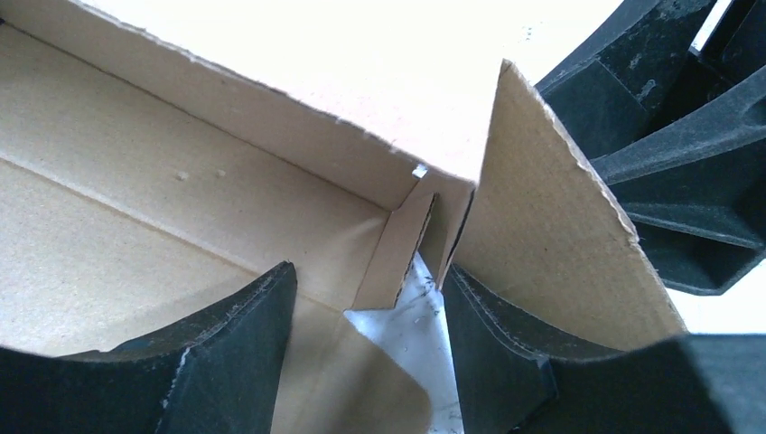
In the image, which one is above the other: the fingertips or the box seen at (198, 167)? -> the box seen at (198, 167)
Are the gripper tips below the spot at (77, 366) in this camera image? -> no
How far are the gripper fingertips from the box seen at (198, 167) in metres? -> 0.081 meters
